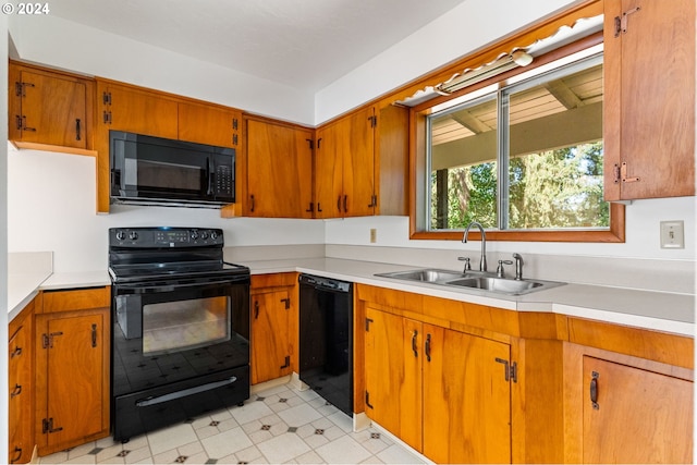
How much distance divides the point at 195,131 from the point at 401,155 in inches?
58.6

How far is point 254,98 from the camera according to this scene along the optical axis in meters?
2.81

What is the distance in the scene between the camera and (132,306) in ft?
6.50

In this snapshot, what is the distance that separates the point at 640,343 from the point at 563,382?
1.04ft

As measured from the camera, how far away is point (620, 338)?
3.75 feet

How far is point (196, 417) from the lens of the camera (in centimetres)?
223

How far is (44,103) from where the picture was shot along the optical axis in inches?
79.7

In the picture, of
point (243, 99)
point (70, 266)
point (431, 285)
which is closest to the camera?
point (431, 285)

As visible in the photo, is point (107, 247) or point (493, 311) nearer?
point (493, 311)

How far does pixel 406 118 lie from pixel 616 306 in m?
1.88

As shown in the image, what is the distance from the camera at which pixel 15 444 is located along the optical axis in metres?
1.53

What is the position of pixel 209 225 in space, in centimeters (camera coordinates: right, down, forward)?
(-111, -5, 285)

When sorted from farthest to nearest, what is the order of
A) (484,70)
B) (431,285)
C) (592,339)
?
(484,70), (431,285), (592,339)

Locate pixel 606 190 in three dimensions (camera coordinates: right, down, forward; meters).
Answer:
(1.03, -0.17, 1.42)

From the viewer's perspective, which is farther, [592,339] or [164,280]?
[164,280]

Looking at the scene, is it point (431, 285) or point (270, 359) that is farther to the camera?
point (270, 359)

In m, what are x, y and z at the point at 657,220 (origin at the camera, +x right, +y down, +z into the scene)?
(1.30, -0.05, 1.50)

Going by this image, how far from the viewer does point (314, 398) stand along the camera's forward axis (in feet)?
8.21

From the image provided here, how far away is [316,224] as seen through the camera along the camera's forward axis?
346cm

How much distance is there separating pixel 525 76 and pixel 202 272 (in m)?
2.23

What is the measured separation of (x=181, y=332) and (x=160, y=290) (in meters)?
0.30

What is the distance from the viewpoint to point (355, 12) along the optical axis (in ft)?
6.54

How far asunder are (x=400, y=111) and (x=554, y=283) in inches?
61.6
